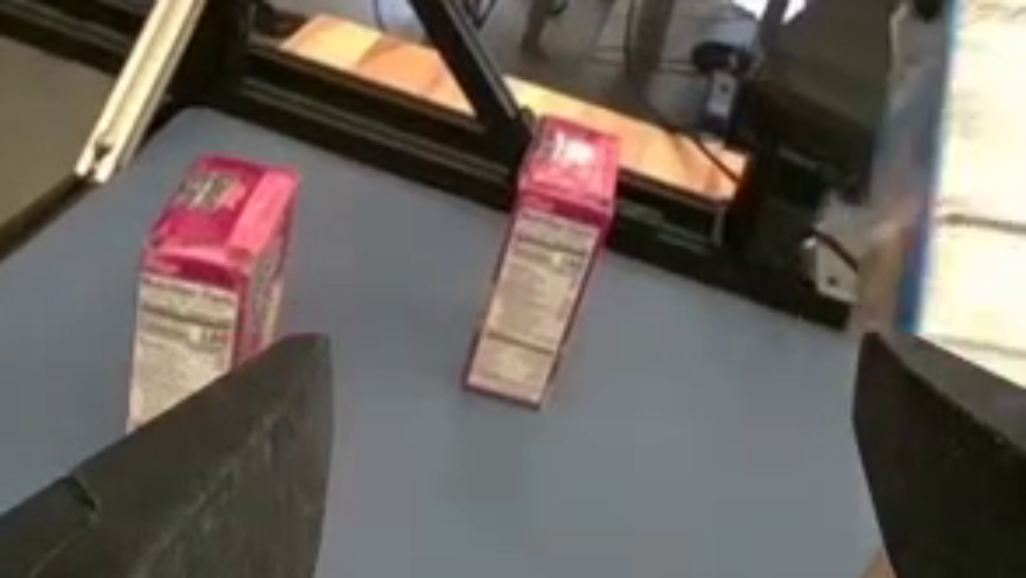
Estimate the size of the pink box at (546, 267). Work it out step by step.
True span ~ 13.4 cm
Opposite edges: (510, 396), (586, 127)
Span in the image = sqrt((586 - 510)**2 + (396 - 127)**2) = 280 px
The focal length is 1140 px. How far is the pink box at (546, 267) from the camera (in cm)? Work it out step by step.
Distance from the camera = focal length * true span / span in the image = 1140 * 13.4 / 280 = 54.6 cm
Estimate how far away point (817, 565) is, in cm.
51.0
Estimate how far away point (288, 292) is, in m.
0.584
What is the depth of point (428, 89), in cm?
78.3
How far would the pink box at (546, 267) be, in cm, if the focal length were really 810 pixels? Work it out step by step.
Distance from the camera = focal length * true span / span in the image = 810 * 13.4 / 280 = 38.8 cm
